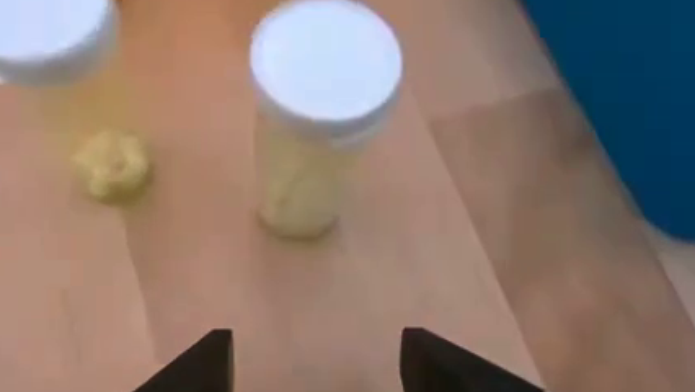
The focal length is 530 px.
If I wanted my jaws lined up with the white cap located at (35,18), how far would I slide sideways? Give it in cm.
=> Left: 5.1 centimeters
You're looking through the wrist camera. How would you move to aim straight at the small bottle located at (323,46)? Give it in cm.
=> Left: 0.3 centimeters, up: 5.9 centimeters
Gripper-frame vertical error to the white cap located at (35,18)? Give it in cm.
=> Up: 6.3 centimeters
